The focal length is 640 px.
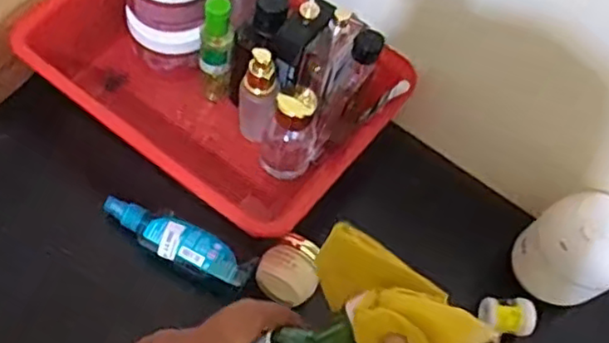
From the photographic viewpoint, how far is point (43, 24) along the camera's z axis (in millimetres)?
581

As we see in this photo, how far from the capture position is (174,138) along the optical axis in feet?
2.016

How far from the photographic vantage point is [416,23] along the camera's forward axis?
2.016 feet

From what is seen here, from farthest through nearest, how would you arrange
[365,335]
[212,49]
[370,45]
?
[212,49]
[370,45]
[365,335]

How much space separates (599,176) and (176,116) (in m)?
0.378

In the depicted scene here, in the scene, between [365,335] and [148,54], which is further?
[148,54]

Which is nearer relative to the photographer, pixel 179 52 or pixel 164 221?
pixel 164 221

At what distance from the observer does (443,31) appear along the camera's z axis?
611 millimetres

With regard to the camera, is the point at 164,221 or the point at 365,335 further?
the point at 164,221

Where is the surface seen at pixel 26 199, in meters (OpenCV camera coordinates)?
(-0.291, 0.028, 0.631)

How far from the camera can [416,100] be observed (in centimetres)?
63.7

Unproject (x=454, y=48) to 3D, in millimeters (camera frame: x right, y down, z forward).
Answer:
(130, -109, 612)

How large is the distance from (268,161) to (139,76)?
15.8 cm

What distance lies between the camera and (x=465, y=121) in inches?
24.50

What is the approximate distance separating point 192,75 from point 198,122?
0.051 m

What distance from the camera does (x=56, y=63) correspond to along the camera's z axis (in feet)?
1.985

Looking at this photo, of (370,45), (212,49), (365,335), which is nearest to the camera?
(365,335)

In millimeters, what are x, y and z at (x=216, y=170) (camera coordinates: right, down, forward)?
(-86, -1, 610)

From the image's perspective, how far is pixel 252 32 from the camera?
581 millimetres

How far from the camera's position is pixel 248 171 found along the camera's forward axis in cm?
61.4

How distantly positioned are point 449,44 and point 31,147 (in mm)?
420

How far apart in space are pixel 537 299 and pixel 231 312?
0.347 m

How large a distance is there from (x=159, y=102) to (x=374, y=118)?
0.216 metres
